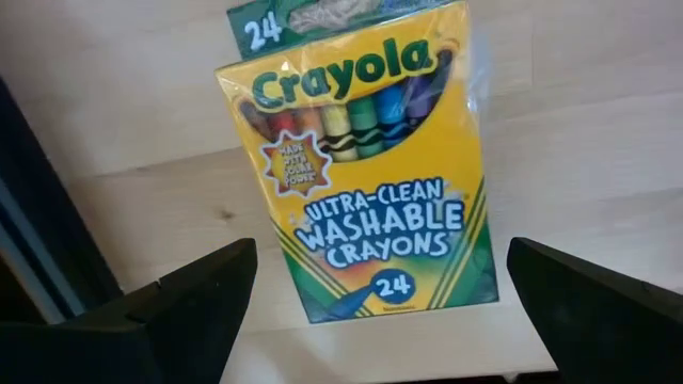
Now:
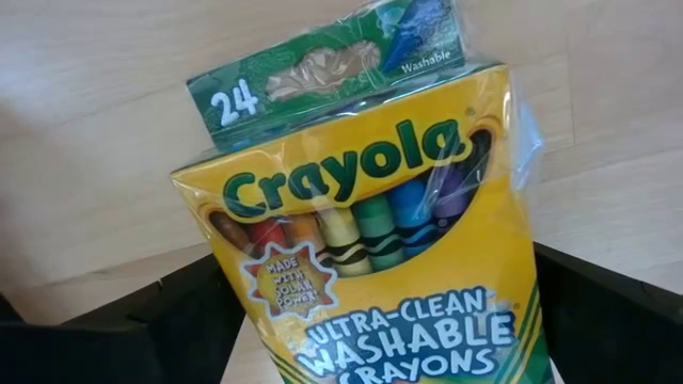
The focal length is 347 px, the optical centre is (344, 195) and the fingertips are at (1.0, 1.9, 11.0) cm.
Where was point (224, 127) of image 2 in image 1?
[253, 50]
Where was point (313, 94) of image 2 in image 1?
[324, 27]
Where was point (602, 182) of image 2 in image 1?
[554, 123]
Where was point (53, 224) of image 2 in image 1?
[108, 123]
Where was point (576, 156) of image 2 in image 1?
[534, 98]
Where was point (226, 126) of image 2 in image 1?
[255, 50]
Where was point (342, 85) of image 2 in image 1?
[346, 19]
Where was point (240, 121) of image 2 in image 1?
[266, 46]
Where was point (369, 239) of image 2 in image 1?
[358, 131]
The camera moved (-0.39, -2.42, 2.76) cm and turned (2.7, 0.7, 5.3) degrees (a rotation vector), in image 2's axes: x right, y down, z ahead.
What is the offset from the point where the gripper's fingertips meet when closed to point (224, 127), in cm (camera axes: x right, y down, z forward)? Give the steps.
Same point in image 1: (253, 50)
Lens distortion: small
Corrected for the turn = (253, 50) rotated by (-2.7, -0.7, -5.3) degrees = (238, 77)
Shift in y = 77 − 127 = -50 px
Pixels from centre = 77 − 195 = -118 px
Depth = (focal length × move down − pixels from centre × move ahead) ÷ shift = (347 × (-2.42) − (-118) × 2.76) ÷ (-50) = (-839.74 − (-325.68)) ÷ (-50) = -514.06 ÷ (-50) = 10.3 cm
Right of the camera = (x − centre x) × depth ÷ focal length = (224 − 344) × 10.3 ÷ 347 = -3.6 cm
Down from the camera = (y − centre y) × depth ÷ focal length = (127 − 195) × 10.3 ÷ 347 = -2.0 cm
From the fingertips = (right, down, depth) − fingertips = (-3.6, -2.0, 10.3) − (1.0, 1.9, 11.0) = (-4.6, -3.9, -0.7) cm
Between the fingers? no
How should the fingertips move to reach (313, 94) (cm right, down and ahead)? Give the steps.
Same point in image 1: (324, 27)
Lens distortion: small
Corrected for the turn = (324, 27) rotated by (-2.7, -0.7, -5.3) degrees = (306, 49)
Shift in y = 49 − 94 = -45 px
Pixels from centre = 49 − 195 = -146 px
Depth = (focal length × move down − pixels from centre × move ahead) ÷ shift = (347 × (-2.42) − (-146) × 2.76) ÷ (-45) = (-839.74 − (-402.96)) ÷ (-45) = -436.78 ÷ (-45) = 9.7 cm
Right of the camera = (x − centre x) × depth ÷ focal length = (313 − 344) × 9.7 ÷ 347 = -0.9 cm
Down from the camera = (y − centre y) × depth ÷ focal length = (94 − 195) × 9.7 ÷ 347 = -2.8 cm
From the fingertips = (right, down, depth) − fingertips = (-0.9, -2.8, 9.7) − (1.0, 1.9, 11.0) = (-1.9, -4.7, -1.3) cm
Between the fingers? no
